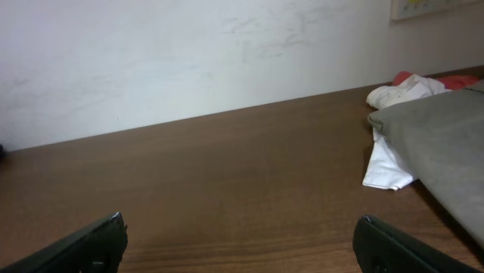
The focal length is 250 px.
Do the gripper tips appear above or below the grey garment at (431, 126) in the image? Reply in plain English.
The gripper tips appear below the grey garment at (431, 126) in the image.
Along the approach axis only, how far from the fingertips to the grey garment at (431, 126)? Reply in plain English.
Estimated 259 mm.
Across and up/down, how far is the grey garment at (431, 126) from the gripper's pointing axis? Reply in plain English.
The gripper should go 278 mm to the right and 64 mm down.
